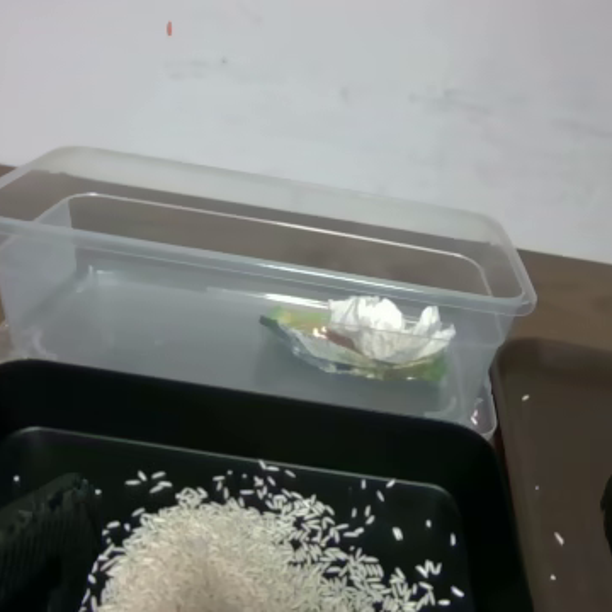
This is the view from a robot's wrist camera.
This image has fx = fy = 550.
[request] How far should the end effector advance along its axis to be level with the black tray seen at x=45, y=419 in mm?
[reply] 172 mm.
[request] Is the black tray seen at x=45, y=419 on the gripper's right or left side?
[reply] Left.
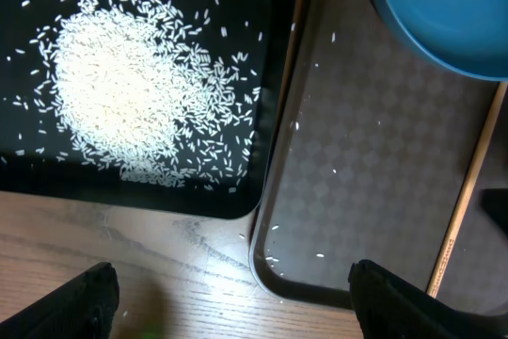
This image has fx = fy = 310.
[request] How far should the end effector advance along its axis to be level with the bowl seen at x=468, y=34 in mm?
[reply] 199 mm.
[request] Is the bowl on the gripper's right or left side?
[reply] Right.
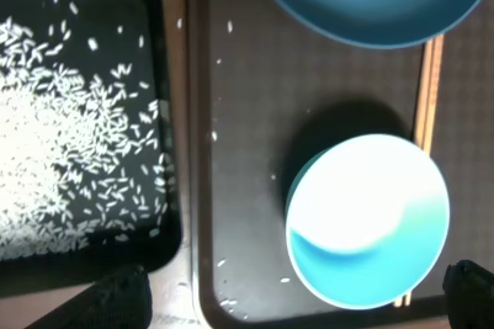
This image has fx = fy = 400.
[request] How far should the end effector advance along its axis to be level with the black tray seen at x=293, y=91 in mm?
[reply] 207 mm.
